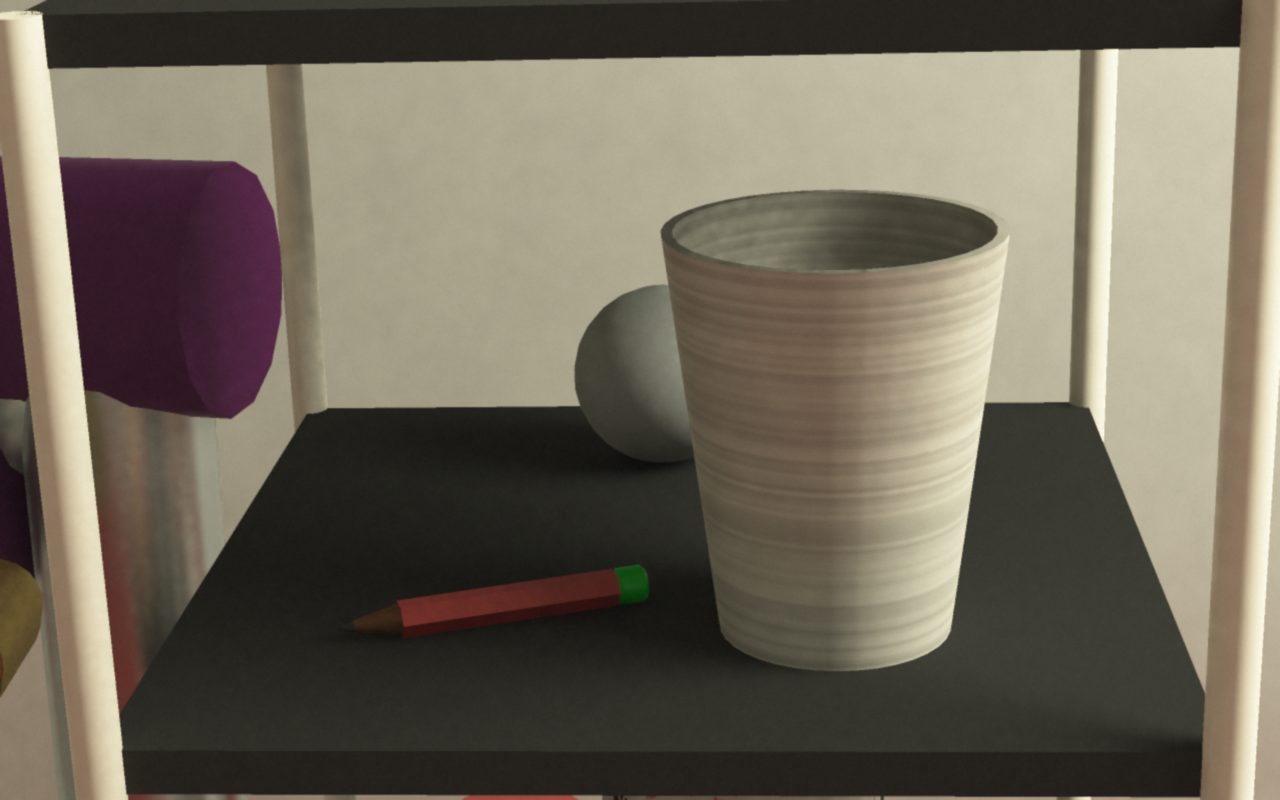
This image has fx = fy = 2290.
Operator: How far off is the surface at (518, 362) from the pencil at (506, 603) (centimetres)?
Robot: Close to 70.4 cm.
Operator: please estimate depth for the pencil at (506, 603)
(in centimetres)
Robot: About 61.3 cm.
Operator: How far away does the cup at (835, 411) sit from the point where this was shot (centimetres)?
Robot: Close to 55.2 cm.
